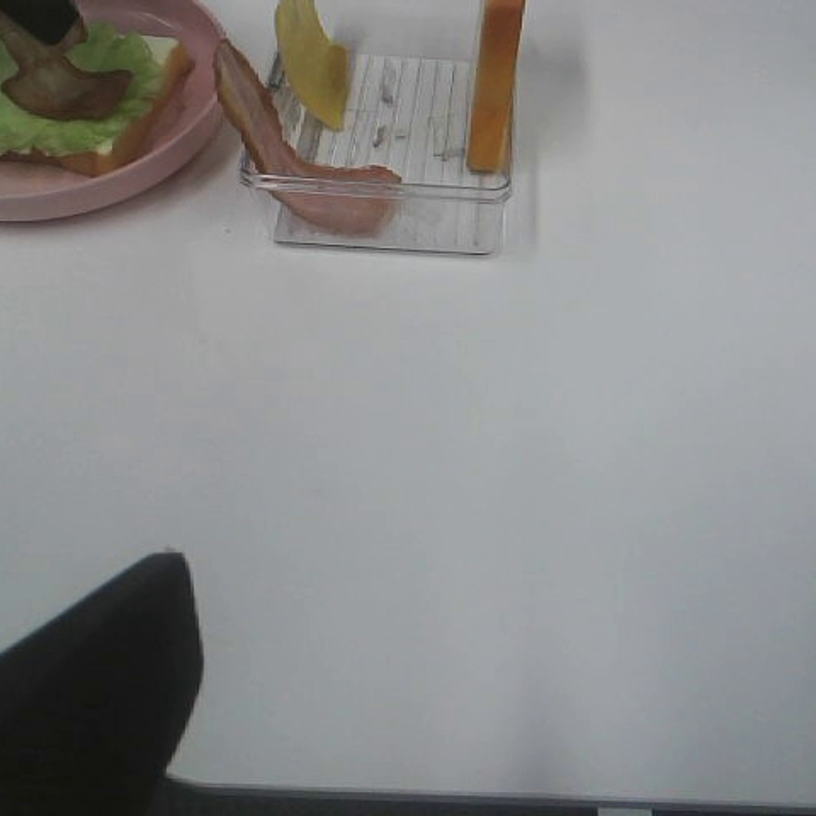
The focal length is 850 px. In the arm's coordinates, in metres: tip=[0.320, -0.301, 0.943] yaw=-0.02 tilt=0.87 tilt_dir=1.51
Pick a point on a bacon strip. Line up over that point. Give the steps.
Bacon strip: at (344, 213)
Spot straight below the gripper: (463, 751)
Error right in the picture ≈ -0.066 m
Error up in the picture ≈ 0.254 m
Picture right, in the arm's axes = (cos(yaw), sin(yaw)) = (cos(-0.02), sin(-0.02)) = (1.000, -0.020)
Picture up, in the arm's axes = (-sin(yaw), cos(yaw)) = (0.020, 1.000)
Move = error right * picture right + error up * picture up = -0.066 * (1.000, -0.020) + 0.254 * (0.020, 1.000) = (-0.061, 0.255) m
Goal = tip + move = (0.320, -0.301) + (-0.061, 0.255) = (0.259, -0.046) m
Distance to move = sqrt((-0.061)^2 + 0.255^2) = 0.262 m
Lined up before moving (within 0.02 m)? 0.262 >= 0.02, so no
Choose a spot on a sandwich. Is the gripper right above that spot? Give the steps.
Sandwich: at (75, 102)
Spot straight below the gripper: (463, 751)
Error right in the picture ≈ -0.211 m
Error up in the picture ≈ 0.316 m
Picture right, in the arm's axes = (cos(yaw), sin(yaw)) = (cos(-0.02), sin(-0.02)) = (1.000, -0.020)
Picture up, in the arm's axes = (-sin(yaw), cos(yaw)) = (0.020, 1.000)
Move = error right * picture right + error up * picture up = -0.211 * (1.000, -0.020) + 0.316 * (0.020, 1.000) = (-0.205, 0.320) m
Goal = tip + move = (0.320, -0.301) + (-0.205, 0.320) = (0.115, 0.019) m
Distance to move = sqrt((-0.205)^2 + 0.320^2) = 0.380 m
Lined up (within 0.02 m)? 0.380 >= 0.02, so no
